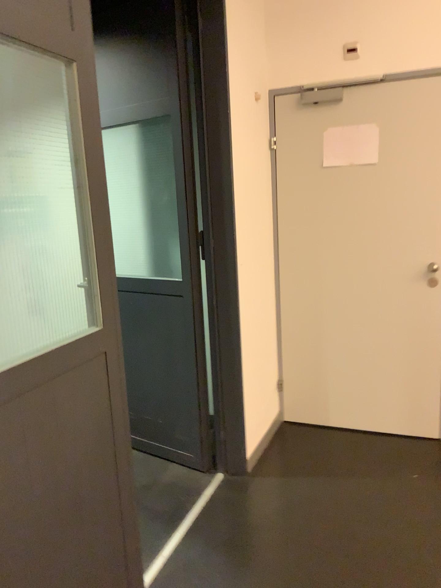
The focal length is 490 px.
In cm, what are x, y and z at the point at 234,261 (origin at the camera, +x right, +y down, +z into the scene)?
(6, -15, 243)

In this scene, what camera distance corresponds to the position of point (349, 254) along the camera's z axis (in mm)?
2854

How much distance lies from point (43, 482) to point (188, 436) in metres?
1.36

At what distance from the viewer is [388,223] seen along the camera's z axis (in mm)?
2740

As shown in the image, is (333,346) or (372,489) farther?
(333,346)

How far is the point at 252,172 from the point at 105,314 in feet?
4.63

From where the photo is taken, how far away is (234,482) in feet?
8.22

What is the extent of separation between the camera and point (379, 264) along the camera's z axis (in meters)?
2.80

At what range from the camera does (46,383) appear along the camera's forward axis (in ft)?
4.46

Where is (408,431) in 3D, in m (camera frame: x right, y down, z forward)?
(1.12, 0.83, 2.92)

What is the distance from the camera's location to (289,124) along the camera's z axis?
2.83m

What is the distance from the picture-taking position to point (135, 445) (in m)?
2.82

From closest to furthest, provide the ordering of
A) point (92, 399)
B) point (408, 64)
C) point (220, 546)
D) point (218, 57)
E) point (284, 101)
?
point (92, 399)
point (220, 546)
point (218, 57)
point (408, 64)
point (284, 101)

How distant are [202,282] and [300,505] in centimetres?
116

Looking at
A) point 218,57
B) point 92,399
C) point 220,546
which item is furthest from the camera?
point 218,57

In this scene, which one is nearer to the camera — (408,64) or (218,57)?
(218,57)

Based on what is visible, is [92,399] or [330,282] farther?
[330,282]

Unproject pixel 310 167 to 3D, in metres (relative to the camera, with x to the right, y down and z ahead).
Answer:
(0.51, -0.72, 2.84)

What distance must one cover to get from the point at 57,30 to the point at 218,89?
1.04m

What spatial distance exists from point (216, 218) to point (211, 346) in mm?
648

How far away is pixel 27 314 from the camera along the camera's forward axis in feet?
4.27

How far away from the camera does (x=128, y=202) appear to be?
2.65 metres

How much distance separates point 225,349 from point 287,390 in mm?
845
